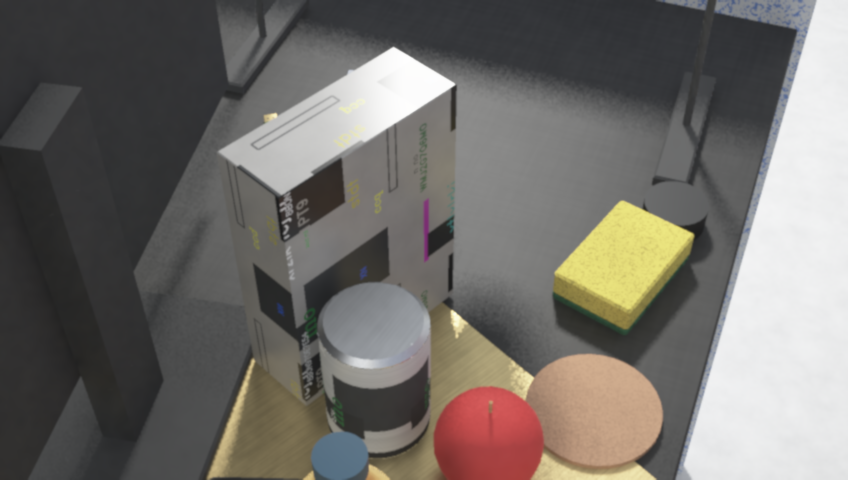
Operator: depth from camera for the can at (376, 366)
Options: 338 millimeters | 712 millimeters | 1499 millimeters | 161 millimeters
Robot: 712 millimeters
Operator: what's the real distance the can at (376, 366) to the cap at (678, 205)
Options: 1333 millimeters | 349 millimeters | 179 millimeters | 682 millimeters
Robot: 349 millimeters
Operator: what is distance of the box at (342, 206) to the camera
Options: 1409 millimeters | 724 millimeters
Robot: 724 millimeters
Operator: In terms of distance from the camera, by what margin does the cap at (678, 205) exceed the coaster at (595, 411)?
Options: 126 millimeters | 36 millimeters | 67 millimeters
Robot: 126 millimeters
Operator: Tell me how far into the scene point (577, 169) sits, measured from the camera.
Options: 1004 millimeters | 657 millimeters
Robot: 1004 millimeters
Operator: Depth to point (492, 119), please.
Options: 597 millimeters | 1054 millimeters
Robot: 1054 millimeters
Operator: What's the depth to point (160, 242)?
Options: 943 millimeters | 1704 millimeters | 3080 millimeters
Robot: 943 millimeters
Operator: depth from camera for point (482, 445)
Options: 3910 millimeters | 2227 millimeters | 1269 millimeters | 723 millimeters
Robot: 723 millimeters
